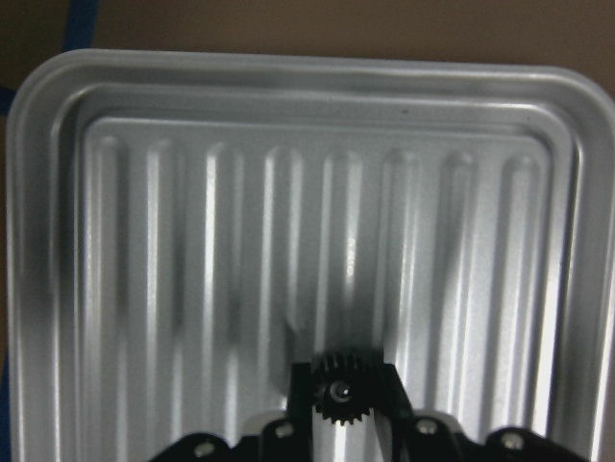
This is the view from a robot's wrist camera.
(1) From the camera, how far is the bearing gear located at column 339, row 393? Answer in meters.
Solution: The camera is 0.146 m from the bearing gear located at column 339, row 393.
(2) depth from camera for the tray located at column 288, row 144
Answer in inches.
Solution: Somewhere near 5.8 in.
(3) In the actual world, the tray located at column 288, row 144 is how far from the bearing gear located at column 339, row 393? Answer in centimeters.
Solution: About 8.4 cm, straight-line.
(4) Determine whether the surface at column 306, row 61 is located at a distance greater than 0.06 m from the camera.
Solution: yep
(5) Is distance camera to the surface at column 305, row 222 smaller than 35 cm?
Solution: yep
